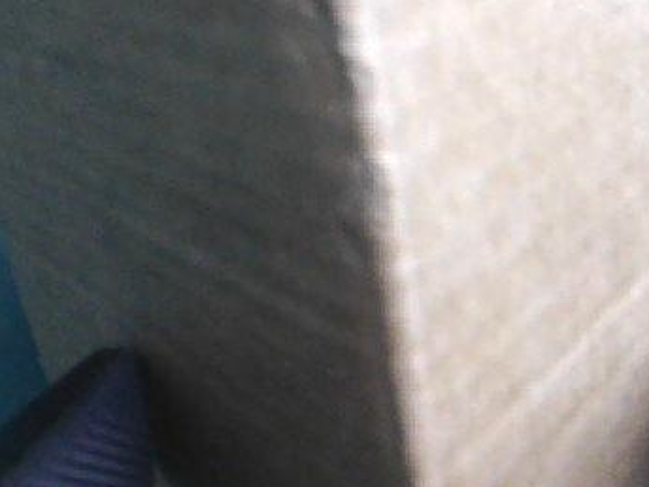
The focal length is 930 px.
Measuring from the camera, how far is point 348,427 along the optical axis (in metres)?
0.09

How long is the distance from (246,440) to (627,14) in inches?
2.41

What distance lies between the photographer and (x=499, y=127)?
0.08m

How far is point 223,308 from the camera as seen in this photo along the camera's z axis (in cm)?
9.6

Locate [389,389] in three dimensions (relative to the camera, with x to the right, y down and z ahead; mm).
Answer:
(5, 12, 77)

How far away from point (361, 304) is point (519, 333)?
1.9 centimetres

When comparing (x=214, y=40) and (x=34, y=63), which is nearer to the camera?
(x=214, y=40)

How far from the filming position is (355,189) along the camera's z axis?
70mm

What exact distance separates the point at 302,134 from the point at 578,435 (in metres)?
0.05

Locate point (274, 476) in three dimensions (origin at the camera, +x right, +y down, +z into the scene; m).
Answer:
(-0.005, 0.025, 0.103)

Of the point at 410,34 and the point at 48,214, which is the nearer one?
the point at 410,34

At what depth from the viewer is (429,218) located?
7.4 cm

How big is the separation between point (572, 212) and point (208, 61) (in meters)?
0.04

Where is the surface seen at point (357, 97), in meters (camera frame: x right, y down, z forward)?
(0.002, -0.011, 0.067)

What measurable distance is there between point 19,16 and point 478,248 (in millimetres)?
63

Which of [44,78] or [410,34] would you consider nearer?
[410,34]

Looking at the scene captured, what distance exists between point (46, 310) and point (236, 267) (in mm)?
69

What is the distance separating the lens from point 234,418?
0.10 metres

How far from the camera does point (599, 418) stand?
4.01 inches

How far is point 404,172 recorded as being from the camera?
70 mm

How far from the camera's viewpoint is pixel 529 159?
83 mm
